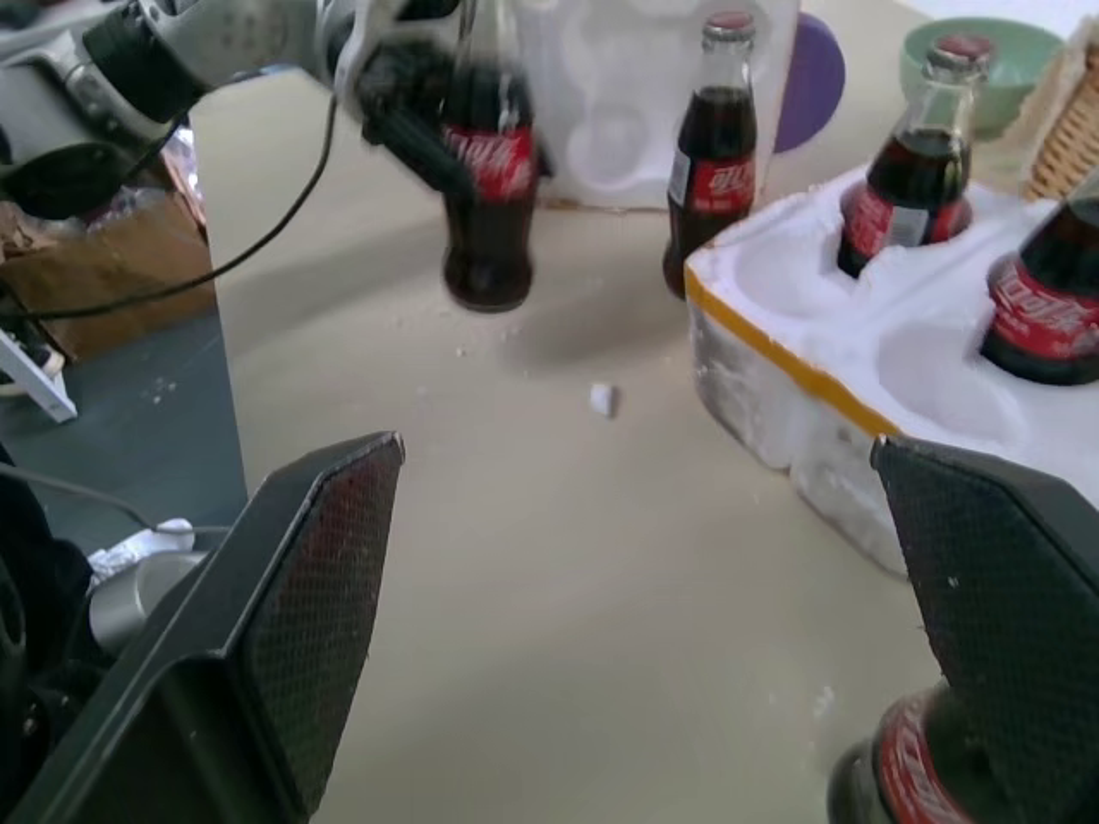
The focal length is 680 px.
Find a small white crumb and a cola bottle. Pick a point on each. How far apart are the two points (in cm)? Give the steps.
Small white crumb: pixel (605, 395), depth ≈ 42.9 cm
Cola bottle: pixel (711, 187), depth ≈ 40.1 cm
Offset in the image plane ≈ 13.7 cm
Depth offset = 42.9 − 40.1 = 2.8 cm
Total distance = √(offset in the image plane² + depth offset²) = √(13.7² + 2.8²) = 14.0 cm
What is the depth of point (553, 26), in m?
0.443
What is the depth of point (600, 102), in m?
0.473
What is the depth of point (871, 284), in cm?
32.6
